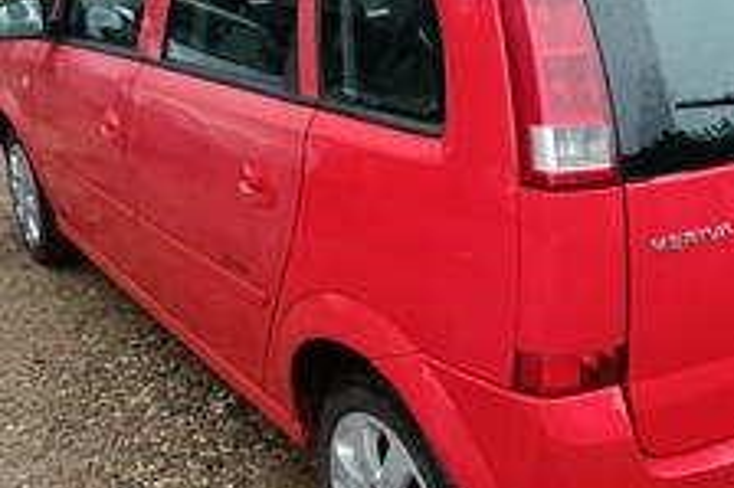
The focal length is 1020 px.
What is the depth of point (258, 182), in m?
2.154
